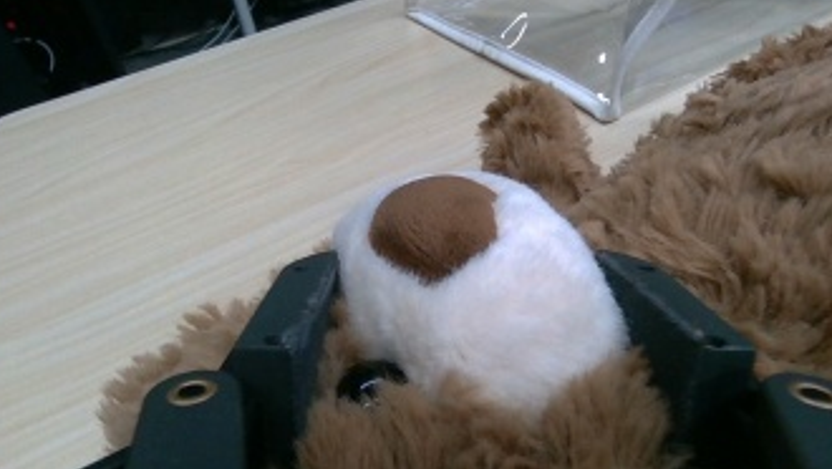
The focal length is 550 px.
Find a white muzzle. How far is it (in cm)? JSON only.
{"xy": [477, 288], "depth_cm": 8.6}
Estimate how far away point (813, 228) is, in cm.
12.2
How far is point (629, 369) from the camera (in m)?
0.08
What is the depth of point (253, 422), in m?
0.07
